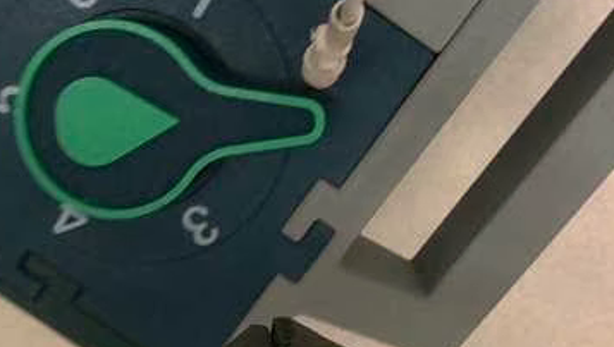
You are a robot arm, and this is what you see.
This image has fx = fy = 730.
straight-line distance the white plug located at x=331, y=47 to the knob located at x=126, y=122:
0.044 meters.
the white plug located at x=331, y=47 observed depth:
0.147 meters.
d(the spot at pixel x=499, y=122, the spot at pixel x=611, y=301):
0.076 meters.
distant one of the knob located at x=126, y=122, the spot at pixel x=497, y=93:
The spot at pixel x=497, y=93.
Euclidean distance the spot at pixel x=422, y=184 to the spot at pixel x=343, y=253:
0.092 meters.
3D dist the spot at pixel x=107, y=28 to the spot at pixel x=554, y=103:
0.103 meters.
